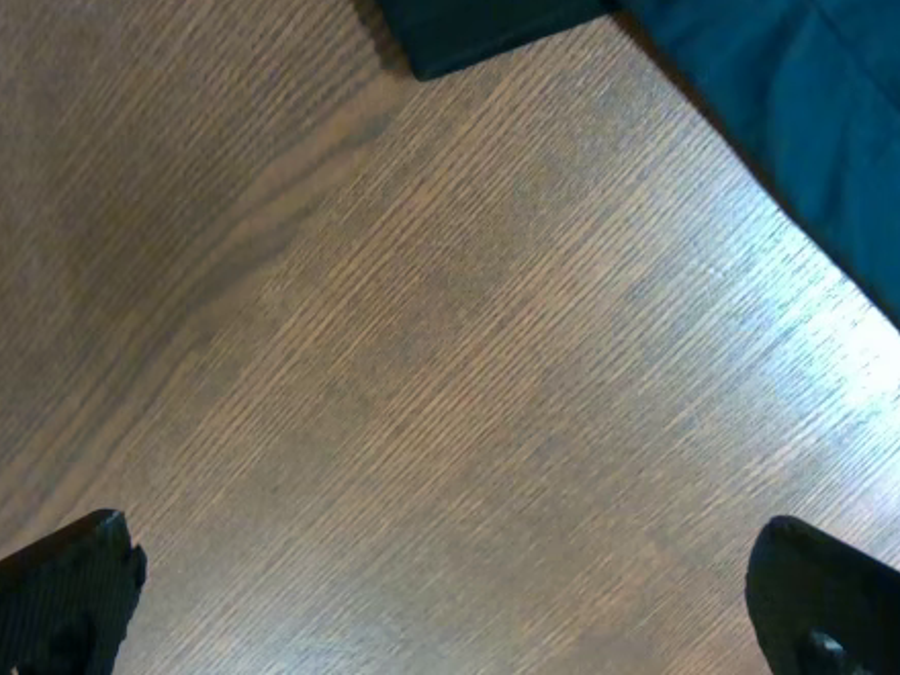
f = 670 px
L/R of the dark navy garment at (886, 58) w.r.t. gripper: right
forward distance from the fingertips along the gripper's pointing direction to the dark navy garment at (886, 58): 15.6 centimetres
